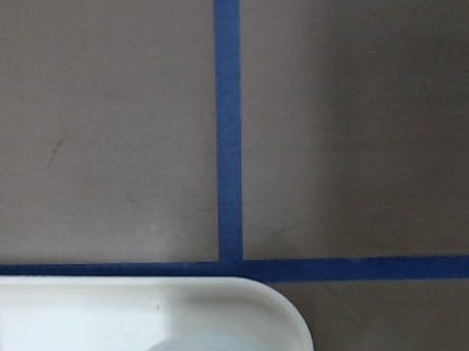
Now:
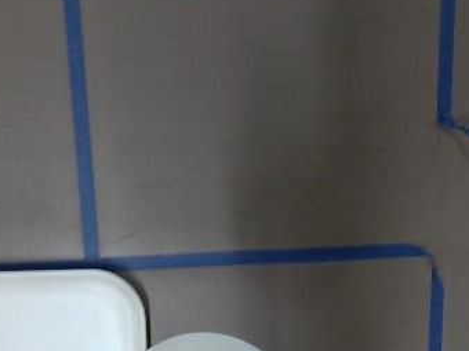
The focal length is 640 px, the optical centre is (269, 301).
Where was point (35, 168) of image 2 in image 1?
[147, 111]
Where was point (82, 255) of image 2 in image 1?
[215, 258]
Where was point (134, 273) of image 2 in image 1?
[289, 286]
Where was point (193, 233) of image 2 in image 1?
[391, 222]
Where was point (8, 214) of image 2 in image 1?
[103, 183]
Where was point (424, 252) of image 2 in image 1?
out of view
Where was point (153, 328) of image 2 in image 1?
out of view
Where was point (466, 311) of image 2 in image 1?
out of view
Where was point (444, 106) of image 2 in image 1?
out of view
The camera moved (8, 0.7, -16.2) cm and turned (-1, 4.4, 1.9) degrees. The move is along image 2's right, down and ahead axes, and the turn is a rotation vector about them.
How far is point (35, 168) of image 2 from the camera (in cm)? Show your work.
In image 1: (147, 111)
Lens distortion: small
Corrected for the turn = (147, 111) rotated by (1, -4.4, -1.9) degrees = (88, 100)
Shift in y = 100 − 168 = -68 px
Pixels from centre = 100 − 301 = -201 px
Depth = (focal length × move down − pixels from centre × move ahead) / shift = (640 × 0.7 − (-201) × (-16.2)) / (-68) = (448 − 3256.2) / (-68) = -2808.2 / (-68) = 41.3 cm
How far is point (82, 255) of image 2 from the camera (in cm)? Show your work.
In image 1: (215, 258)
Lens distortion: small
Corrected for the turn = (215, 258) rotated by (1, -4.4, -1.9) degrees = (163, 249)
Shift in x = 163 − 82 = 81 px
Pixels from centre = 163 − 269 = -106 px
Depth = (focal length × move right − pixels from centre × move ahead) / shift = (640 × 8 − (-106) × (-16.2)) / 81 = (5120 − 1717.2) / 81 = 3402.8 / 81 = 42.0 cm
